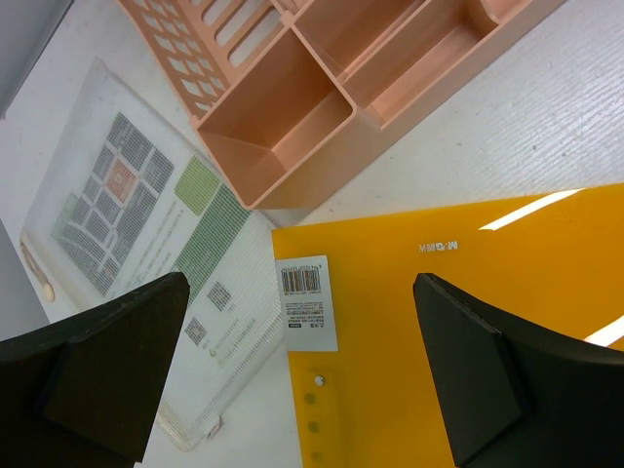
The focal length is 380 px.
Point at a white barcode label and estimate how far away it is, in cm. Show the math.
Location: (304, 285)
Edge pixels: (301, 258), (312, 351)
Apparent span = sqrt((312 - 301)^2 + (351 - 258)^2) = 94 px
Actual span ≈ 6.9 cm
Depth = focal length * actual span / apparent span = 380 * 6.9 / 94 = 27.9 cm
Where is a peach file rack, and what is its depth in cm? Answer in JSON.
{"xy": [297, 90], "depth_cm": 24.9}
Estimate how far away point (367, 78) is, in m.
0.226
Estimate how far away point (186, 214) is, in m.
0.339
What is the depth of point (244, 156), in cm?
25.2
